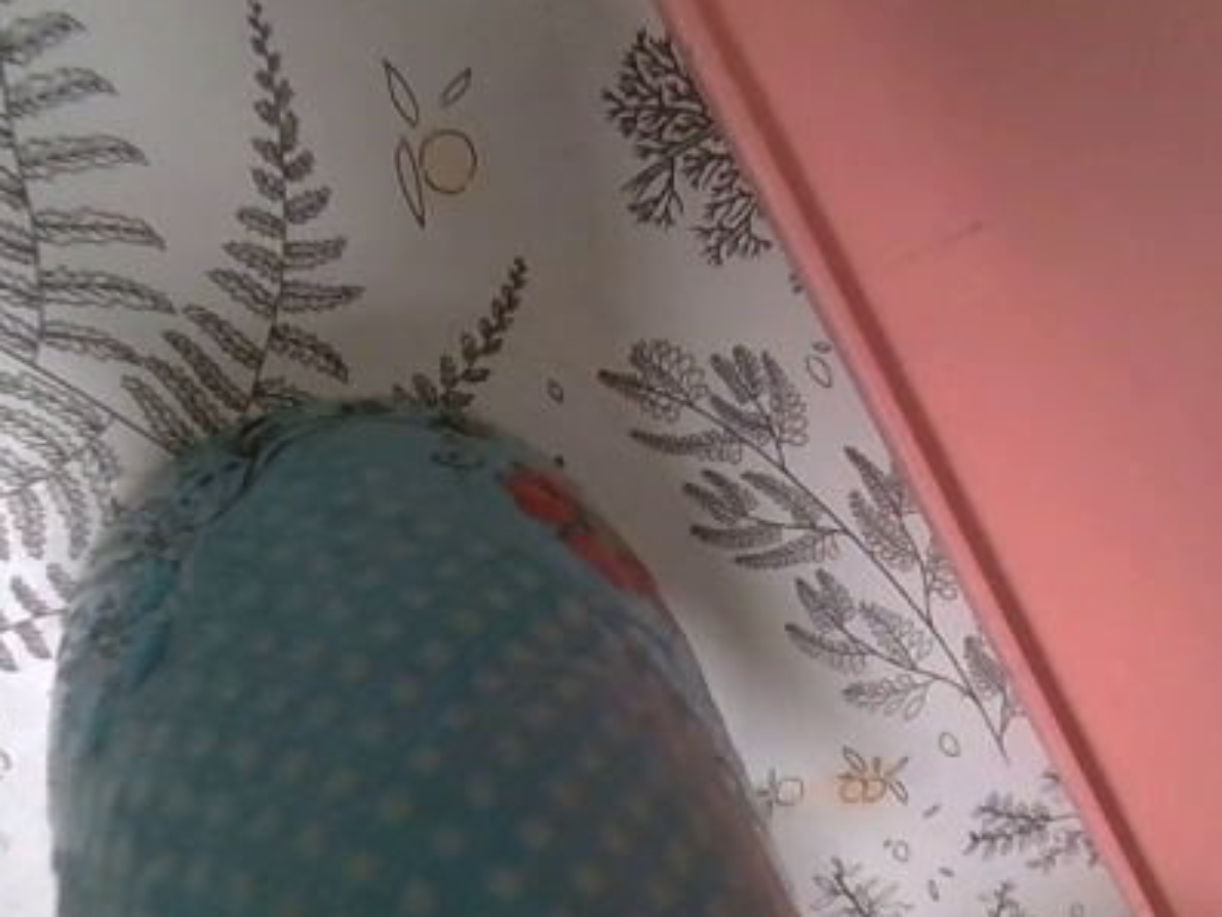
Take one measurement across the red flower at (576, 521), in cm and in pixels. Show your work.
True size: about 2.2 cm
Edge pixels: (512, 469), (653, 584)
Size in the image = sqrt((653 - 512)^2 + (584 - 469)^2) = 182 px
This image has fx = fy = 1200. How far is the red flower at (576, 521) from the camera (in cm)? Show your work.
Distance = focal length * true size / size in the image = 1200 * 2.2 / 182 = 14.5 cm
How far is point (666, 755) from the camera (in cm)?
10.9
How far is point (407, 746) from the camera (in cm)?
10.0
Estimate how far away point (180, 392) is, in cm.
15.3
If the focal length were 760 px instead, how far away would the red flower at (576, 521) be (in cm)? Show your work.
Distance = focal length * true size / size in the image = 760 * 2.2 / 182 = 9.2 cm
